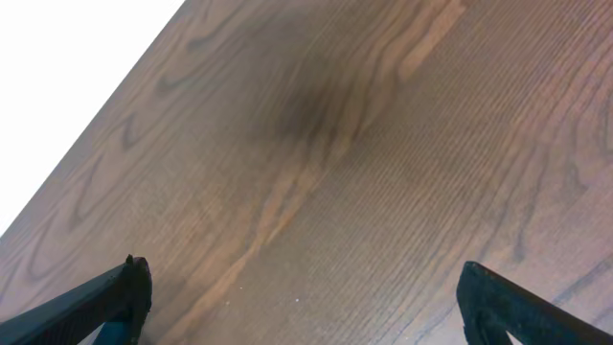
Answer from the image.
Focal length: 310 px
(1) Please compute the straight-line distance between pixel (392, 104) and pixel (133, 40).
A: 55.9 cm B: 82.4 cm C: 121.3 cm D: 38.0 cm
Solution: D
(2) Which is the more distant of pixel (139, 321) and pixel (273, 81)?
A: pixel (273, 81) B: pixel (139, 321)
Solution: A
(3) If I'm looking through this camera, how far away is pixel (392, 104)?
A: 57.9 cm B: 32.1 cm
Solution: B
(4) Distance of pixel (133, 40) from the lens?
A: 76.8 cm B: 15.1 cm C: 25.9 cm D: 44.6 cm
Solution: D
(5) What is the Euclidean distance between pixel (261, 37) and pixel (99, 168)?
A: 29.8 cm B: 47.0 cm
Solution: A
